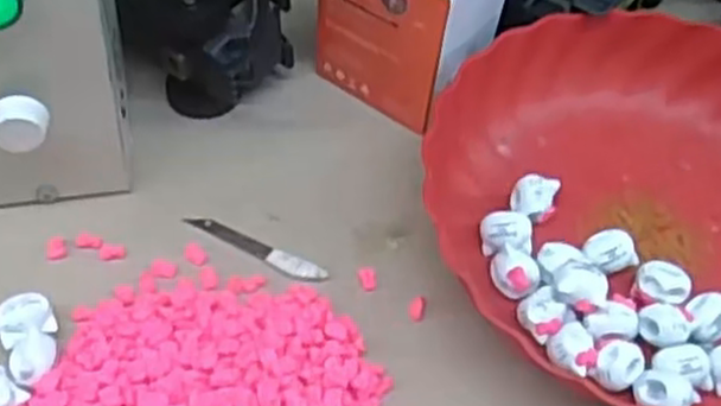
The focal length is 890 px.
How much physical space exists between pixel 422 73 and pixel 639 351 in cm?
18.7

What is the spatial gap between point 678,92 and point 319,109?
21.5cm

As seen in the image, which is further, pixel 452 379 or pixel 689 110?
pixel 689 110

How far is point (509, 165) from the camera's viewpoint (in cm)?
50.6

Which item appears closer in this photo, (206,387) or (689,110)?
(206,387)

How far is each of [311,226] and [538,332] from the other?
13.2 centimetres

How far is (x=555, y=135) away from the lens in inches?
20.50

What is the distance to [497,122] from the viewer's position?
514 mm

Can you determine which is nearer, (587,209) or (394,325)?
(394,325)

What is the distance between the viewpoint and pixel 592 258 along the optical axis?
45.3 cm

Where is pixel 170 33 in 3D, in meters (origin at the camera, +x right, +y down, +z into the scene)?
(-0.106, -0.095, 0.494)

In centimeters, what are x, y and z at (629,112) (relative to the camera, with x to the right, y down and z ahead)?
(16.0, -5.4, 52.9)

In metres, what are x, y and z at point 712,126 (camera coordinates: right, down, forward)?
(0.206, -0.045, 0.522)

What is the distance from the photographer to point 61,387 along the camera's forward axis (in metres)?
0.391

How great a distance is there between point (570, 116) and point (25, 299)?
31.6 centimetres

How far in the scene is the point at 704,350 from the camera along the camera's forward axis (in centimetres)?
42.9

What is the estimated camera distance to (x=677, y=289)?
1.455 ft

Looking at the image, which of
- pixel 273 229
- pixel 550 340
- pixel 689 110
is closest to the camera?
pixel 550 340

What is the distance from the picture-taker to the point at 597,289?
429 millimetres

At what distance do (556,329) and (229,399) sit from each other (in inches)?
6.25

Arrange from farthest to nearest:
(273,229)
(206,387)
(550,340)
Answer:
(273,229)
(550,340)
(206,387)

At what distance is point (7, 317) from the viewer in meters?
0.411

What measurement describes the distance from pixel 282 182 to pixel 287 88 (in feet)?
0.265
